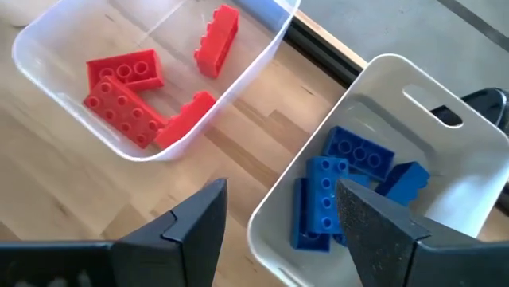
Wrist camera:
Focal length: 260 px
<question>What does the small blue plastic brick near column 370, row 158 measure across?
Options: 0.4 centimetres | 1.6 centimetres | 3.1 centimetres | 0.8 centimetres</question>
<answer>3.1 centimetres</answer>
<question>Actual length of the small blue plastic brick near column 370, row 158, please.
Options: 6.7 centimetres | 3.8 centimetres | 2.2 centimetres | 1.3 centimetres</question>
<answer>6.7 centimetres</answer>
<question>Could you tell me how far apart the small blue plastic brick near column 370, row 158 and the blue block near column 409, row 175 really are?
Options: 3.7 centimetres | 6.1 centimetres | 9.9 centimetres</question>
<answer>3.7 centimetres</answer>
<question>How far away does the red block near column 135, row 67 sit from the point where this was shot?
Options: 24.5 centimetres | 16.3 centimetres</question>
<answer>24.5 centimetres</answer>
